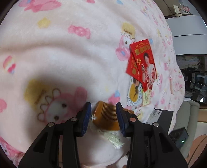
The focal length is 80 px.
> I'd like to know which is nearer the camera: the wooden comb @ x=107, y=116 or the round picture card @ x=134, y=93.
the wooden comb
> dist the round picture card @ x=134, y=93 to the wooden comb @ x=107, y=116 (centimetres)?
about 8.8 cm
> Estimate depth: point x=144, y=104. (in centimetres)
about 20.1 cm
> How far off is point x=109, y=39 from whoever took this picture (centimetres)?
about 11.9 cm
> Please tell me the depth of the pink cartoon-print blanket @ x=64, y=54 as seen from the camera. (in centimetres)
about 8.2 cm
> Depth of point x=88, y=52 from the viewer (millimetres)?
about 101 mm
